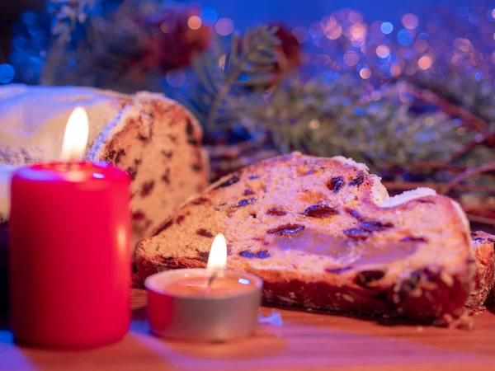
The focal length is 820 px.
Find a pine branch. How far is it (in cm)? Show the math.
Position in the image: (233, 78)
Edge pixels: (200, 120), (272, 27)
Apparent size = sqrt((272 - 200)^2 + (120 - 27)^2) = 118 px
Real size ≈ 5.5 cm
Depth = focal length * real size / apparent size = 820 * 5.5 / 118 = 38.2 cm
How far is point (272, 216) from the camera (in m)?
0.288
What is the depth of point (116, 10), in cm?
43.6
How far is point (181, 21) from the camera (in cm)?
43.5
